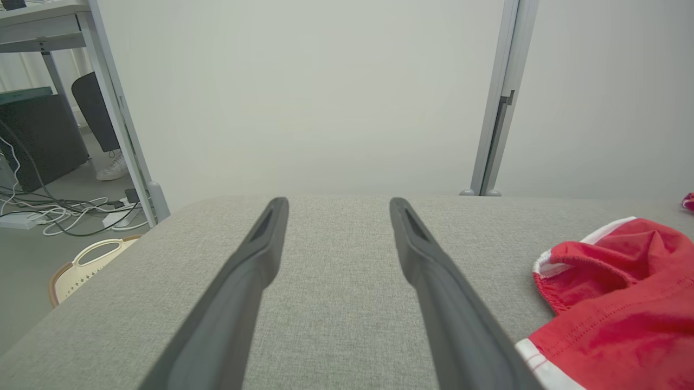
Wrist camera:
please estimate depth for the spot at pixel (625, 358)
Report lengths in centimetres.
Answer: Roughly 15.5 centimetres.
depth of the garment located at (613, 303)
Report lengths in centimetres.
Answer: Roughly 18.1 centimetres.
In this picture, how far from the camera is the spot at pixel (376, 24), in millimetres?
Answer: Roughly 572 millimetres.
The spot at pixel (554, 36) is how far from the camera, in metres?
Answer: Roughly 0.549 metres.
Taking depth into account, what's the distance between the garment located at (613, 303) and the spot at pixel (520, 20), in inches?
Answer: Roughly 23.8 inches.
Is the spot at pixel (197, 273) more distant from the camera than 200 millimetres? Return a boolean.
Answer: True
